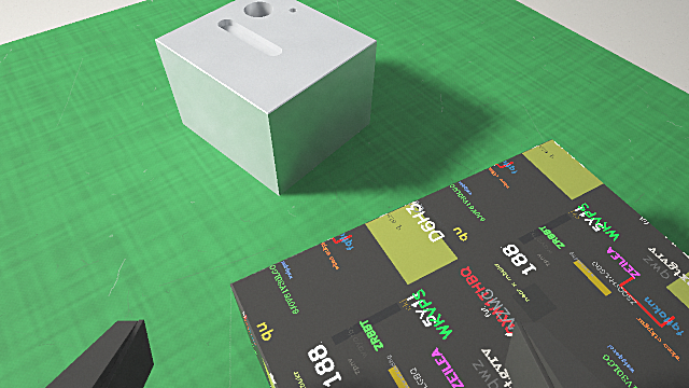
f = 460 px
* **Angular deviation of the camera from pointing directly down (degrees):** 39
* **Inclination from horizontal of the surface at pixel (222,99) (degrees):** 90
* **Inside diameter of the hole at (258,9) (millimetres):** 20
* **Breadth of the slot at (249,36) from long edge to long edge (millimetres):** 11
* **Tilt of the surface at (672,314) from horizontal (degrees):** 0
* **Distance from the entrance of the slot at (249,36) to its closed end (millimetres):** 4
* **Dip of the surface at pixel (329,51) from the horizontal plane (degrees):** 0
